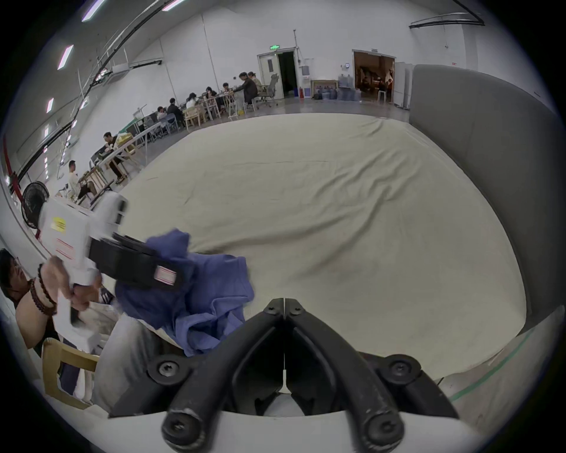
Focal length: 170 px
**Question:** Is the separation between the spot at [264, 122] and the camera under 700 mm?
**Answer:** no

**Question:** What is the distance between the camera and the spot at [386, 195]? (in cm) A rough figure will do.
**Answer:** 39 cm

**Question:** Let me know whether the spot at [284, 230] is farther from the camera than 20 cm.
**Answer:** yes

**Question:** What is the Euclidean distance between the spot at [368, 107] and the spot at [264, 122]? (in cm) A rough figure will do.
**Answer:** 469 cm

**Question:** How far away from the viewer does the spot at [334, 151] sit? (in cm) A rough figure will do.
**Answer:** 58 cm

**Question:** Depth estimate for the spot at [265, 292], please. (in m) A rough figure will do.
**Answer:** 0.27 m

